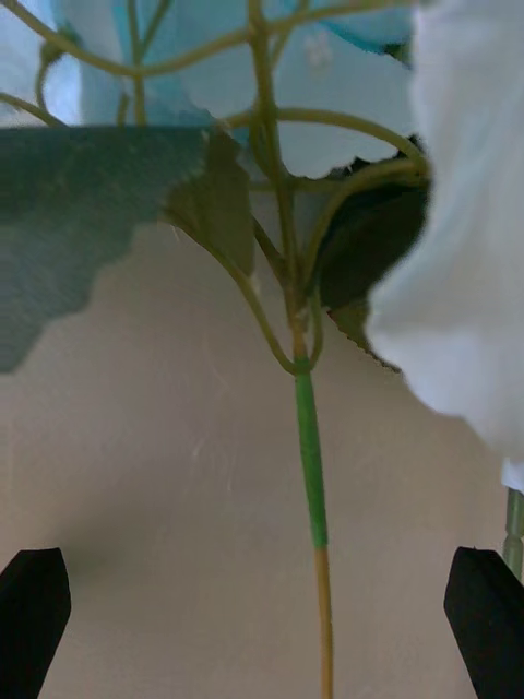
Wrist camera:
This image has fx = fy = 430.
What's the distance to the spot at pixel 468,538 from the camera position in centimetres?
15.0
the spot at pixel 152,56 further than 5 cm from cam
Yep
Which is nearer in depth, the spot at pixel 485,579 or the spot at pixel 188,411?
spot at pixel 485,579
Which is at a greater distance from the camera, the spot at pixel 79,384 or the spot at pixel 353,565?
spot at pixel 353,565
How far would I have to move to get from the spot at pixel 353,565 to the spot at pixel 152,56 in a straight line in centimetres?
15.3
